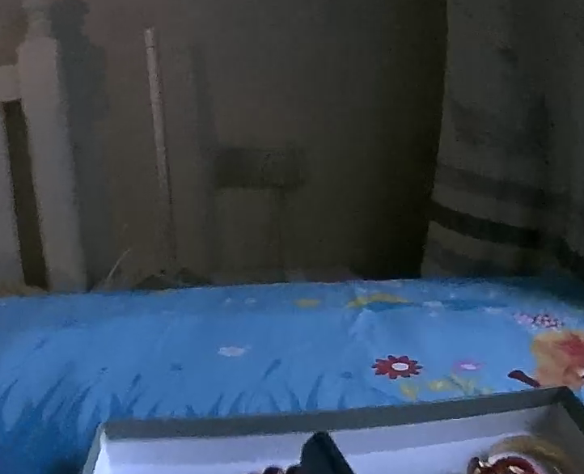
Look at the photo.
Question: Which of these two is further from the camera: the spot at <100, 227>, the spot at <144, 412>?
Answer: the spot at <100, 227>

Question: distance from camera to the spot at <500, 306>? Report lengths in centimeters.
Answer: about 49.5cm

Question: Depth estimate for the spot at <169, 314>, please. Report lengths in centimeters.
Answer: about 43.1cm

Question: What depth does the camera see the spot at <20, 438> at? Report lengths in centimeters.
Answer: about 25.4cm

